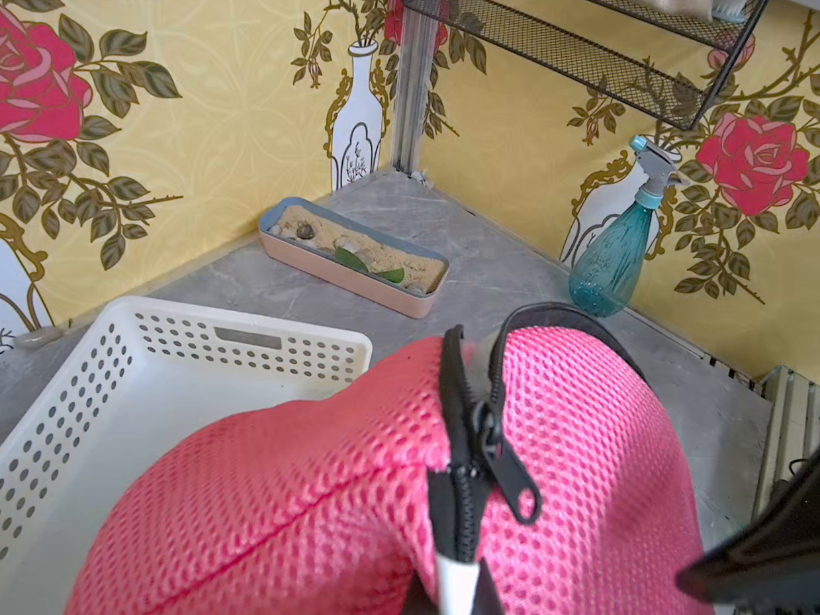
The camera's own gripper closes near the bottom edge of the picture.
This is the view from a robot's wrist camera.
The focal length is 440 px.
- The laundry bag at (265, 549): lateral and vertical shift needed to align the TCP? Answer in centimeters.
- Left by 3.8 centimetres and up by 0.5 centimetres.
